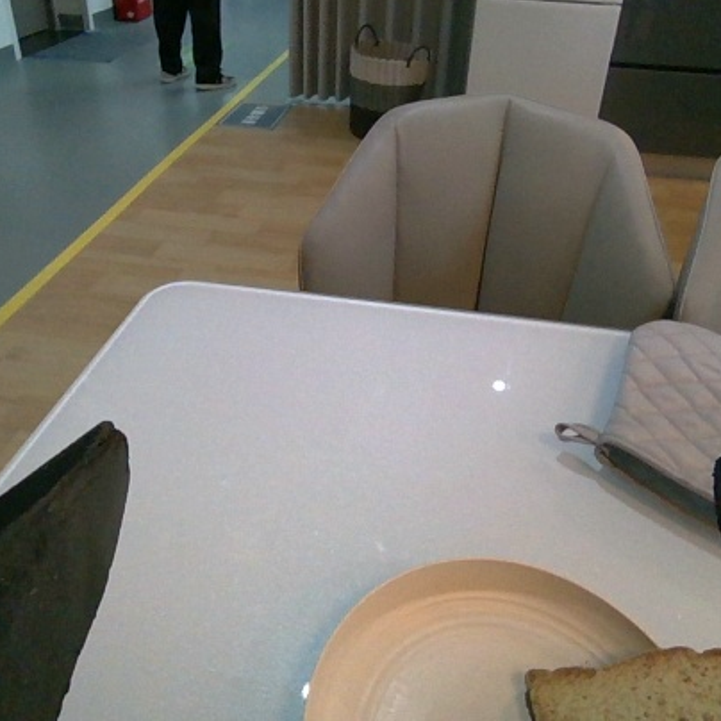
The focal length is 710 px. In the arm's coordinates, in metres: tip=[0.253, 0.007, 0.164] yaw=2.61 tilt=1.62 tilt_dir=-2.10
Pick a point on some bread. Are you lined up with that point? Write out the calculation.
Bread: at (680, 684)
Where the gripper would land, going straight down: below the picture
Gap right in the picture ~ 0.177 m
Gap up in the picture ~ 0.159 m
Picture right, in the arm's axes = (cos(yaw), sin(yaw)) = (cos(2.61), sin(2.61)) = (-0.862, 0.507)
Picture up, in the arm's axes = (-sin(yaw), cos(yaw)) = (-0.507, -0.862)
Move = gap right * picture right + gap up * picture up = 0.177 * (-0.862, 0.507) + 0.159 * (-0.507, -0.862) = (-0.233, -0.047) m
Target = tip + move = (0.253, 0.007) + (-0.233, -0.047) = (0.020, -0.040) m
Length of the move = sqrt((-0.233)**2 + (-0.047)**2) = 0.238 m
Lined up (within 0.02 m)? 0.238 >= 0.02, so no
